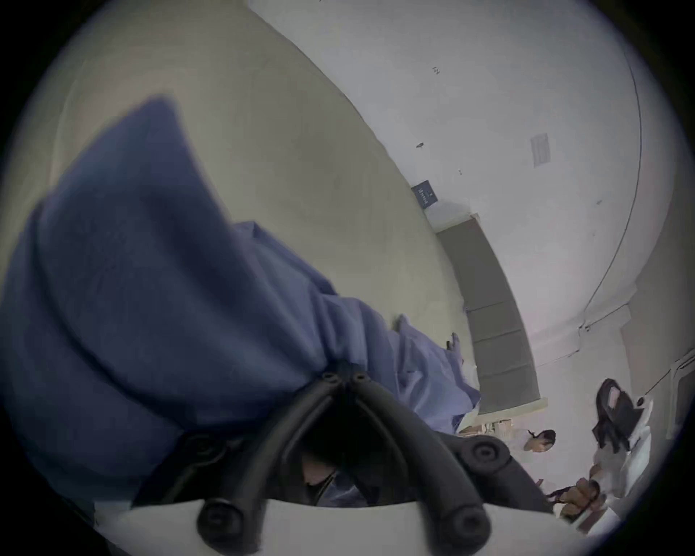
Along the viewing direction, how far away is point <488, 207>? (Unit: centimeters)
117.6 cm or so.

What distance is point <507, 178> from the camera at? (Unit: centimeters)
I'd say 96.5 cm.

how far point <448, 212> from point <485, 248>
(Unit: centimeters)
39.0 cm

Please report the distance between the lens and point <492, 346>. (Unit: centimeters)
The depth is 73.5 cm.

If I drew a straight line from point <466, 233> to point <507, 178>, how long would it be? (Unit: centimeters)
My estimate is 49.9 cm.

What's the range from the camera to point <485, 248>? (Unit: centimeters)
I'd estimate 101.0 cm.

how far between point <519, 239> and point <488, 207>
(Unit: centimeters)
Approximately 54.0 cm.

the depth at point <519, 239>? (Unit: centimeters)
It's about 134.8 cm away.

